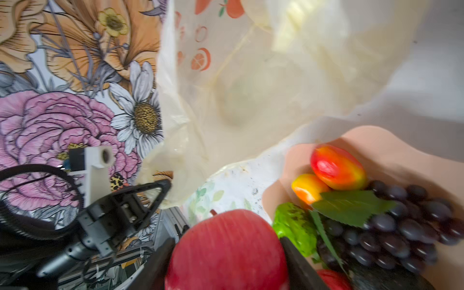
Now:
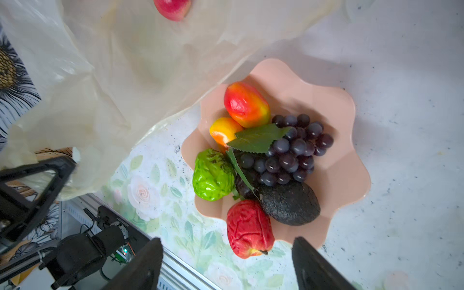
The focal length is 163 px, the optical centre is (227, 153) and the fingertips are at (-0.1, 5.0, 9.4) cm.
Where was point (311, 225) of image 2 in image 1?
out of view
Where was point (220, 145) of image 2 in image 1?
[302, 201]
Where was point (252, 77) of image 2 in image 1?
[343, 140]
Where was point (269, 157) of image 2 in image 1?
[364, 231]
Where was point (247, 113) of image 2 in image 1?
[336, 176]
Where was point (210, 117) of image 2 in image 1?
[293, 171]
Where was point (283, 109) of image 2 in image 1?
[384, 174]
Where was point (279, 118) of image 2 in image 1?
[379, 184]
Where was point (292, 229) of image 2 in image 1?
out of view
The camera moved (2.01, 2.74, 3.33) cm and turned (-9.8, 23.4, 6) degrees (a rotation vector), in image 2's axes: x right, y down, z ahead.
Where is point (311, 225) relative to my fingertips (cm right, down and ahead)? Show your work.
Same point in image 1: out of view, so can't triangulate
Depth ≈ 22.0 cm
Right of the camera ≈ 11.3 cm
Down from the camera ≈ 9.2 cm
Offset = (right, down, depth) - fingertips = (11.3, 9.2, 22.0) - (-0.1, 5.0, 9.4) = (11.4, 4.2, 12.6) cm
If I closed now, would that point be between the fingertips? no
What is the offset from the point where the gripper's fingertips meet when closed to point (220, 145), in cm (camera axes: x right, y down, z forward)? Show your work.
Same point in image 1: (302, 201)
Lens distortion: small, but non-square pixels can throw off triangulation
Depth ≈ 25.3 cm
Right of the camera = (x - centre x) × depth / focal length = (220 - 227) × 25.3 / 163 = -1.1 cm
Down from the camera = (y - centre y) × depth / focal length = (145 - 153) × 25.3 / 163 = -1.2 cm
Offset = (right, down, depth) - fingertips = (-1.1, -1.2, 25.3) - (-0.1, 5.0, 9.4) = (-1.0, -6.2, 15.9) cm
If I closed now, would that point be between the fingertips? no
